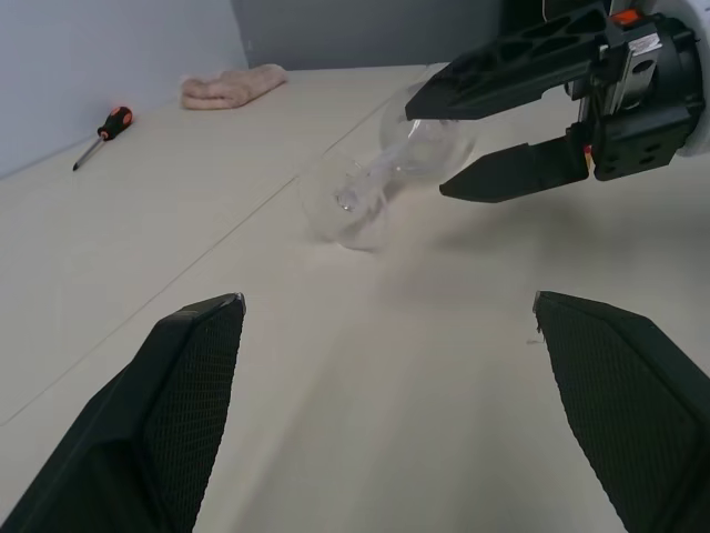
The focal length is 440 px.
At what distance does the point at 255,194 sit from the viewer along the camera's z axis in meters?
0.42

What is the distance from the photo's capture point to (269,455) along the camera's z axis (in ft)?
0.63

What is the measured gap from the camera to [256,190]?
16.64 inches

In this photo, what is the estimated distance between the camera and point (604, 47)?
16.2cm

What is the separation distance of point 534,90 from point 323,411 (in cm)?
16.5

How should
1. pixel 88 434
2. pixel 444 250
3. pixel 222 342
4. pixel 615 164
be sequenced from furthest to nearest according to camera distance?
pixel 444 250
pixel 615 164
pixel 222 342
pixel 88 434

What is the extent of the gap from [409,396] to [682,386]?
15.1 centimetres

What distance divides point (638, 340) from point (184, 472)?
0.248 feet

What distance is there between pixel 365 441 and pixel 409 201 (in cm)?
20.3

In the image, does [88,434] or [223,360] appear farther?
[223,360]

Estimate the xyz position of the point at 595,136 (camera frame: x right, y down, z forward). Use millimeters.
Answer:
(112, -62, 202)

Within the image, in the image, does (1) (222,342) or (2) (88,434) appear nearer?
(2) (88,434)

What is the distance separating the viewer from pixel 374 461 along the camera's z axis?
0.597 ft

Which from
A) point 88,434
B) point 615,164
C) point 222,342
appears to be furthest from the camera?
point 615,164

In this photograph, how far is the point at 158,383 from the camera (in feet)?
0.21

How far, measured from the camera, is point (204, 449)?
75 mm

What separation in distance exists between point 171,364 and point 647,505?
0.07 meters

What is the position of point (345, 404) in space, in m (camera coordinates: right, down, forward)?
(-0.005, 0.065, 0.207)

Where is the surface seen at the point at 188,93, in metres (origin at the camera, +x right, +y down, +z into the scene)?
(-0.283, -0.295, 0.732)

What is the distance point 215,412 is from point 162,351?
1.9cm

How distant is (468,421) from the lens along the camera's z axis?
18.8 centimetres

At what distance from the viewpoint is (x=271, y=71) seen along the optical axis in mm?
761

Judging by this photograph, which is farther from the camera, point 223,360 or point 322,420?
point 322,420
